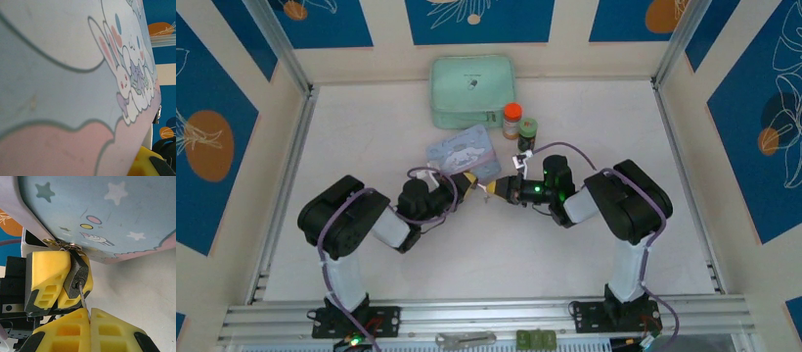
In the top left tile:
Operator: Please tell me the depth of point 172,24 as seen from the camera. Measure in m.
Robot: 0.638 m
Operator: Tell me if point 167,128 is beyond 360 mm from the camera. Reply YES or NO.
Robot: YES
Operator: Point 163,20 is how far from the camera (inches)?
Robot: 24.3 in
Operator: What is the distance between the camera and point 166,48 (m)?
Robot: 0.732 m
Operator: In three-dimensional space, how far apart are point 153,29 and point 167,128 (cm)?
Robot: 47.2 cm
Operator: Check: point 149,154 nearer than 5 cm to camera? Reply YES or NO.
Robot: NO
